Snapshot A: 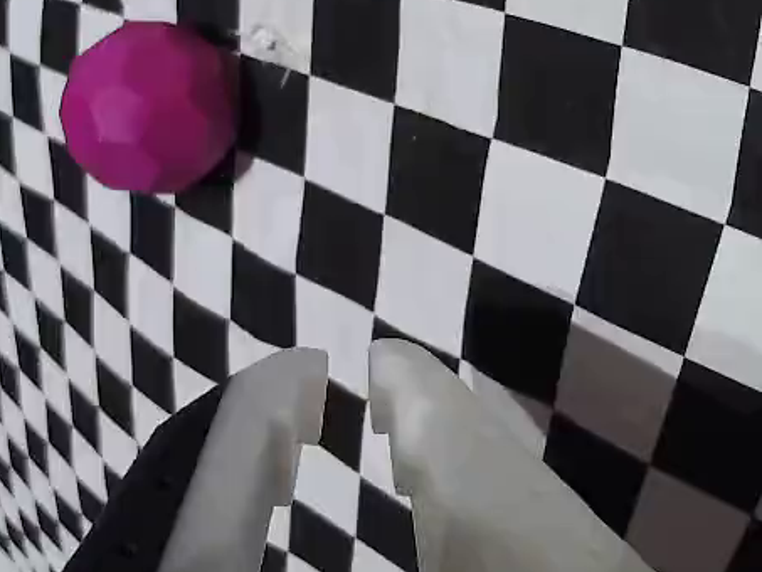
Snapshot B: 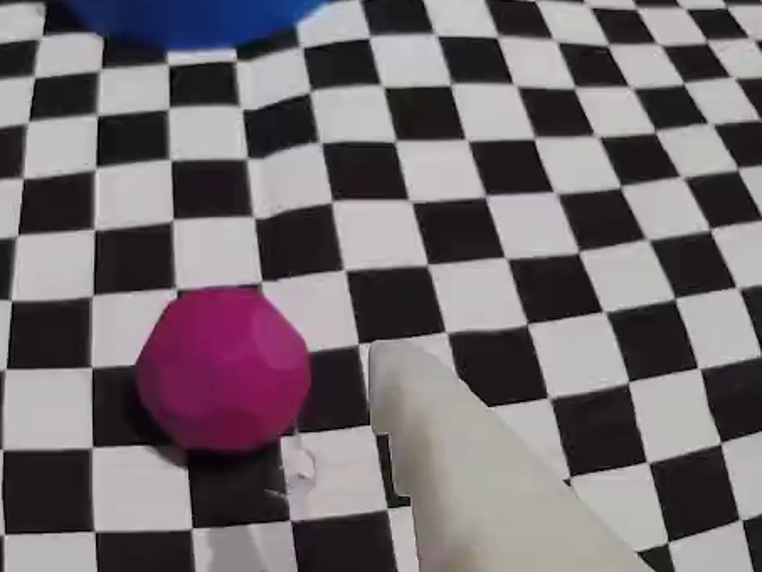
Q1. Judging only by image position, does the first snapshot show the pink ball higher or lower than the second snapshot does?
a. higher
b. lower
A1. a. higher

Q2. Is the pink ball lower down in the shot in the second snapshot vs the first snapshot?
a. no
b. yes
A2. b. yes

